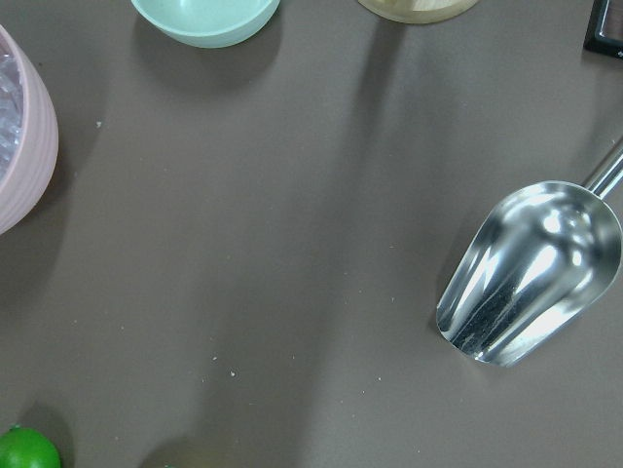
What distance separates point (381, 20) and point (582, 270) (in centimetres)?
26.4

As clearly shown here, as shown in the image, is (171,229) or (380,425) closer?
(380,425)

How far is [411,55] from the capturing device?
39.2 centimetres

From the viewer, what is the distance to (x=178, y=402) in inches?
14.41

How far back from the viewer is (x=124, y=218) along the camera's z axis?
0.39 m

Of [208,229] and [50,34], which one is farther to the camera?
[50,34]

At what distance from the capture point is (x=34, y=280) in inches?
15.20

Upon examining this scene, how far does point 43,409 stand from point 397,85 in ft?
1.32

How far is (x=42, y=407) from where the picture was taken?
37.2 centimetres

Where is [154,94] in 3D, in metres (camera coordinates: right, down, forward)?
(-0.141, -0.123, 0.401)

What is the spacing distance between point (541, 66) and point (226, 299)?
33.2 centimetres

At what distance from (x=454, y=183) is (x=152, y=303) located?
271 mm

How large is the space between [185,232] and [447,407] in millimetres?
256

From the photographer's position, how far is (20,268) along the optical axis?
38.8cm

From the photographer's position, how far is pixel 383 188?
378 mm

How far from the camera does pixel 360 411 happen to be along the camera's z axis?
356mm

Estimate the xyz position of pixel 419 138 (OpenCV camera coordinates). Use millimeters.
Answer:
(90, -79, 381)

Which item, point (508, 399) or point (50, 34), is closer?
point (508, 399)

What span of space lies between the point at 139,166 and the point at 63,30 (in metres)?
0.15

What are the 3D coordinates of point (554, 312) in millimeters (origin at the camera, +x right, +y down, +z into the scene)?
(178, 59, 331)

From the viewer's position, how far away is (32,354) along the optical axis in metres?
0.38
